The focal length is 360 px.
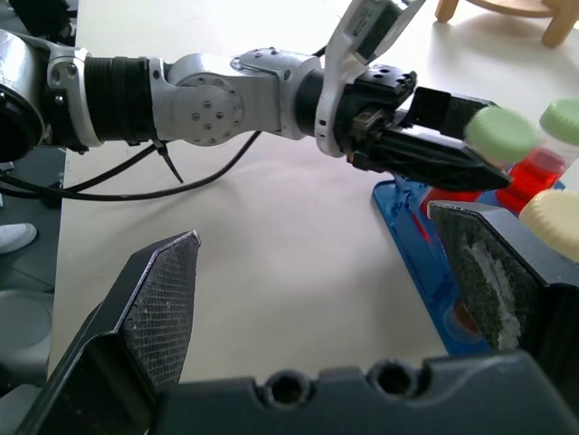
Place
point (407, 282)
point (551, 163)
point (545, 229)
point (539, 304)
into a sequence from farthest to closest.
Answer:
point (407, 282), point (551, 163), point (545, 229), point (539, 304)

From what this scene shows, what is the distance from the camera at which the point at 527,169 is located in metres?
0.217

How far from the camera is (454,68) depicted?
0.469m

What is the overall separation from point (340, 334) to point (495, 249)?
0.604ft

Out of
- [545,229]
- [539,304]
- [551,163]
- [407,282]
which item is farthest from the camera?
[407,282]

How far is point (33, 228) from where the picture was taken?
1064 millimetres

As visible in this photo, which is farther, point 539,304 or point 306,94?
point 306,94

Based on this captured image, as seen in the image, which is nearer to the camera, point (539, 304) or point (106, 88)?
point (539, 304)

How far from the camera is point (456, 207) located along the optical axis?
0.091 m

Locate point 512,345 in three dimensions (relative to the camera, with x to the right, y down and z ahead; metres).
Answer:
(0.044, 0.024, 0.067)

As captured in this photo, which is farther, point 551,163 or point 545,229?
point 551,163

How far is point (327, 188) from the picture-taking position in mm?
329

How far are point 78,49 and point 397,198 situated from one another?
0.253 meters

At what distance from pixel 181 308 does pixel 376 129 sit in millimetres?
164

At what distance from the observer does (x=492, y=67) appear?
48.5 cm

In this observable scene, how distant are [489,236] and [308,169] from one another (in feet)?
0.899

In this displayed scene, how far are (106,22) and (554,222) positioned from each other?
561 millimetres

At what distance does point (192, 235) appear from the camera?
10.0cm

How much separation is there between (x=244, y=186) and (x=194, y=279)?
0.739 feet

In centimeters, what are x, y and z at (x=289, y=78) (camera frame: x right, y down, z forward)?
(0.3, -9.0, 22.8)

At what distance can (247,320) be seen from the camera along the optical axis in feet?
0.786

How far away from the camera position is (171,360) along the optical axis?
7.6 cm

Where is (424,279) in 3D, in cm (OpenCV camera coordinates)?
(10.2, 4.5, 25.9)
